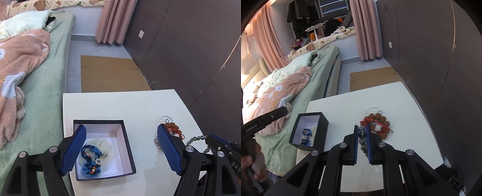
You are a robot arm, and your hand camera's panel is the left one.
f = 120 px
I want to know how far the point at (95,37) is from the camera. The depth is 61.8in.
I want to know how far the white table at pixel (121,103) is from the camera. The depth is 14.1in.
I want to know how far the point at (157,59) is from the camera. The depth is 42.6in.
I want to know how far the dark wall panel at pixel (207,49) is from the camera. The depth is 23.0in.
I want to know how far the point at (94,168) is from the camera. The depth is 7.2in.
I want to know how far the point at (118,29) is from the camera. The depth is 59.2in.
